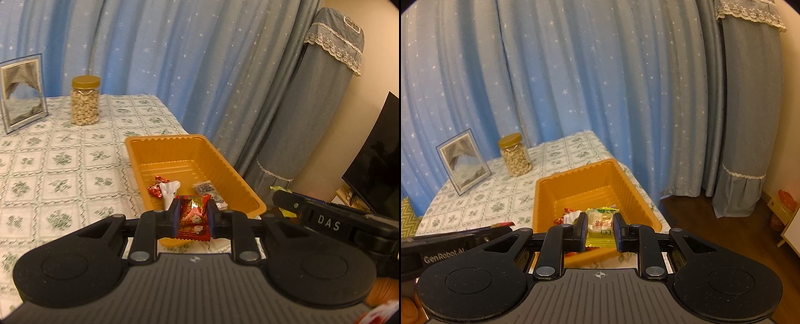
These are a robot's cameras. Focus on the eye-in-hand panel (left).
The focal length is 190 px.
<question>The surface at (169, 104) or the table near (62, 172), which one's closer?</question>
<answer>the table near (62, 172)</answer>
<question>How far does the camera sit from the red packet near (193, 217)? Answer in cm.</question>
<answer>13.5 centimetres</answer>
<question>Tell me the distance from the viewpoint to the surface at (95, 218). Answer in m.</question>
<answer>0.289 metres</answer>
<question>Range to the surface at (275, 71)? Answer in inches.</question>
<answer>43.2 inches</answer>
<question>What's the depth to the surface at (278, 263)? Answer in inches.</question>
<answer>2.1 inches</answer>
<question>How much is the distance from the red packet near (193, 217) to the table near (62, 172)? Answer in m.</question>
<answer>0.361 metres</answer>
